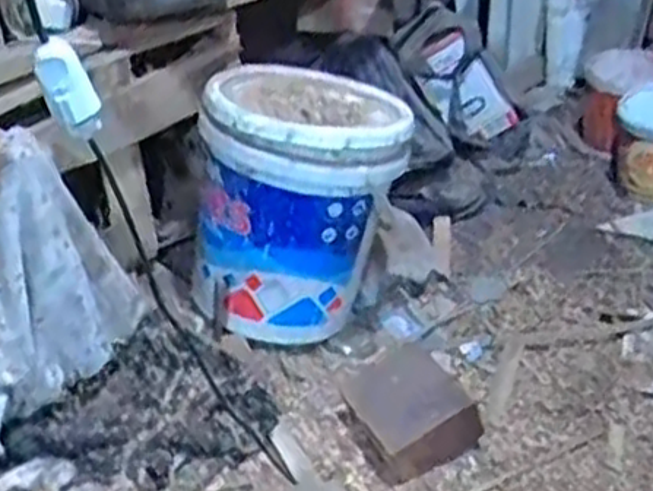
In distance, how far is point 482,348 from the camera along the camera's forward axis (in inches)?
58.07

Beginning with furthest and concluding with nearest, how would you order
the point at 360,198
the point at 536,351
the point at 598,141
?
the point at 598,141 → the point at 536,351 → the point at 360,198

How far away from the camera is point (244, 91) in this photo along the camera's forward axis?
1.41 m

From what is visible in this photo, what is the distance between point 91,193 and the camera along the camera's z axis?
140.7 cm

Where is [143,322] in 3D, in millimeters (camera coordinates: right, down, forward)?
(-244, 102, 1268)

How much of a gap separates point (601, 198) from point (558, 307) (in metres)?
0.42

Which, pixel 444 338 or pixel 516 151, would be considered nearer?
pixel 444 338

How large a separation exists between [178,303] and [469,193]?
0.67m

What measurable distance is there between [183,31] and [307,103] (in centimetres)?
22.7

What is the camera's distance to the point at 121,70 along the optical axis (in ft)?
4.22

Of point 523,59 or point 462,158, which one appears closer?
point 462,158

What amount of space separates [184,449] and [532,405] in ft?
1.66

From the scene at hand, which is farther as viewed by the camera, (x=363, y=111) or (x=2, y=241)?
(x=363, y=111)

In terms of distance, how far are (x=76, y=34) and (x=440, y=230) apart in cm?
83.0

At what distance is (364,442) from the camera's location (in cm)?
123.6

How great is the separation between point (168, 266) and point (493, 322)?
0.54 m

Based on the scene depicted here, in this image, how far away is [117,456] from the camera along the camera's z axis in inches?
43.67

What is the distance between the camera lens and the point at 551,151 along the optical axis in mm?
2049

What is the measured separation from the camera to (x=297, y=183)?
1.31 metres

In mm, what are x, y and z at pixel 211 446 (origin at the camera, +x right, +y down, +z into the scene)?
(-144, 250, 1185)

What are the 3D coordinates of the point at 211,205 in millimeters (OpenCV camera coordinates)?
(-169, -59, 1388)

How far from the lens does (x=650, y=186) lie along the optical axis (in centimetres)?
188.6

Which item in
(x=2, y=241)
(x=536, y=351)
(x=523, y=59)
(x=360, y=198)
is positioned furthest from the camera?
(x=523, y=59)
